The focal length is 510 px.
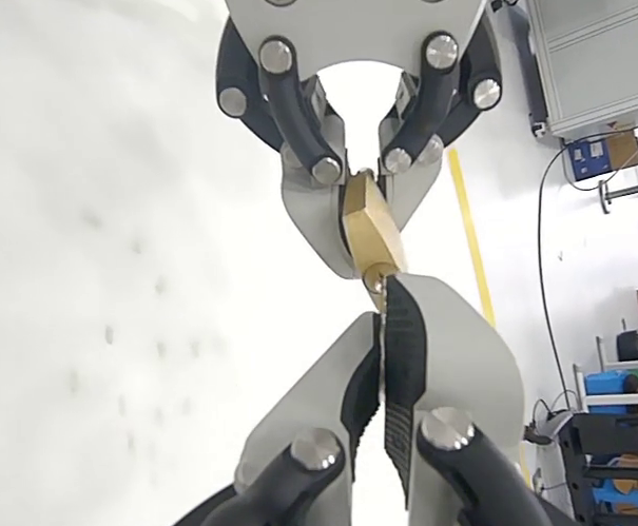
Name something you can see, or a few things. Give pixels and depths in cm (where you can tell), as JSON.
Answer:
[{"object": "padlock", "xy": [370, 227], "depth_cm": 15.5}, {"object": "key", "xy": [374, 292]}]

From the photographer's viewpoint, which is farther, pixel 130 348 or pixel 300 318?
pixel 300 318

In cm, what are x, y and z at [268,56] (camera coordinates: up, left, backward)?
(5.5, 1.2, -13.8)

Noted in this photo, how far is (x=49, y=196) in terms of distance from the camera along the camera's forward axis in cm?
21.8

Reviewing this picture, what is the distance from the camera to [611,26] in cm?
266.3

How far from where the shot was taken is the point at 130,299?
233 mm

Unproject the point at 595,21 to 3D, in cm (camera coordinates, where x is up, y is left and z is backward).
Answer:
(133.7, -152.8, -271.0)

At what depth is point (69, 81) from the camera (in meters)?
0.23

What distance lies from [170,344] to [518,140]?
9.579 feet

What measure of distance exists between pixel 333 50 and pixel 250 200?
6.47 inches

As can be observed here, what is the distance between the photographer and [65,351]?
210 mm

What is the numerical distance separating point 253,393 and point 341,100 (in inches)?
8.68

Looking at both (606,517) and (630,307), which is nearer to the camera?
(606,517)

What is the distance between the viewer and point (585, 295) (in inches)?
130.13

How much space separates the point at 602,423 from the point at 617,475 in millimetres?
277

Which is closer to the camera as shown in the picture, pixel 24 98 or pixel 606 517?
pixel 24 98

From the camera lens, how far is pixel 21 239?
207mm

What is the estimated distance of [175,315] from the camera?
0.25 m
